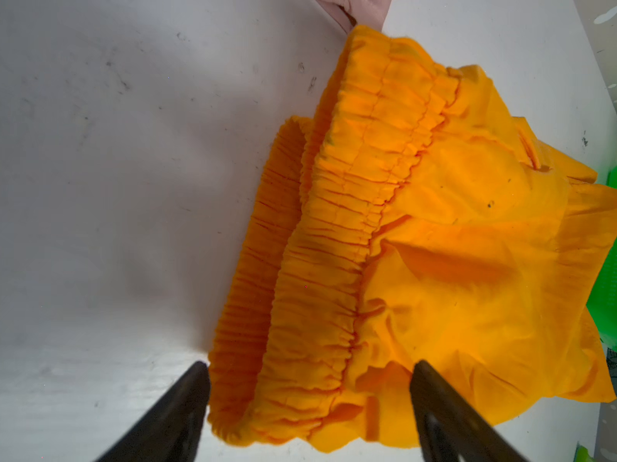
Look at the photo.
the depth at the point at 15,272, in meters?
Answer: The point at 15,272 sits about 0.096 meters away.
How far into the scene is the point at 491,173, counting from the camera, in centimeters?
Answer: Roughly 12.2 centimeters from the viewpoint.
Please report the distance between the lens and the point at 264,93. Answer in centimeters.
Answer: Depth: 14.1 centimeters.
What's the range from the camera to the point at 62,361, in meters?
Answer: Close to 0.104 meters.
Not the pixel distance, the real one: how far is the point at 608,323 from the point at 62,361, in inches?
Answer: approx 26.8 inches
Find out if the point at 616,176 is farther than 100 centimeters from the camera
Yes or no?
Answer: No.
